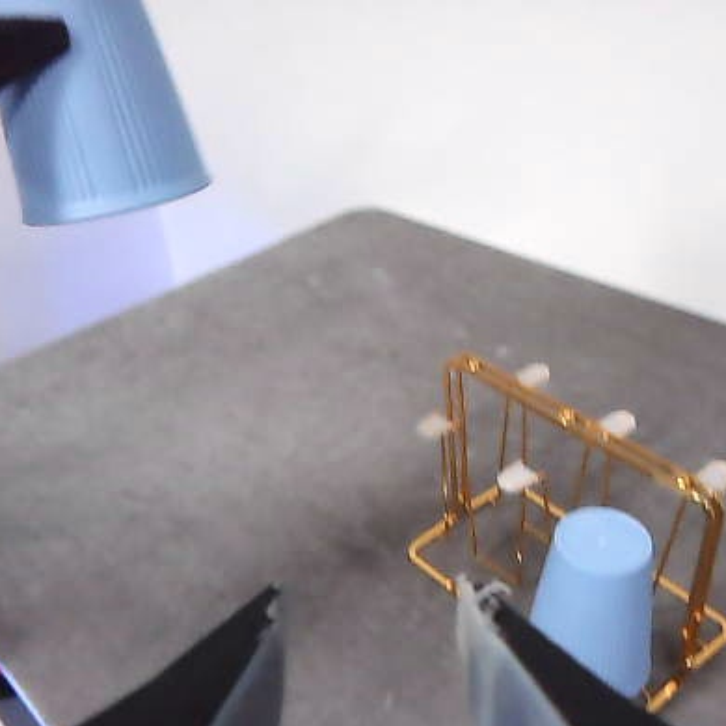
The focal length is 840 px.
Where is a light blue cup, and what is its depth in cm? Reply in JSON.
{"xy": [592, 604], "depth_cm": 48.0}
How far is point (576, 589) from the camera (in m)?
0.48
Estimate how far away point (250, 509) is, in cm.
74.1
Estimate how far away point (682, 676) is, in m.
0.58
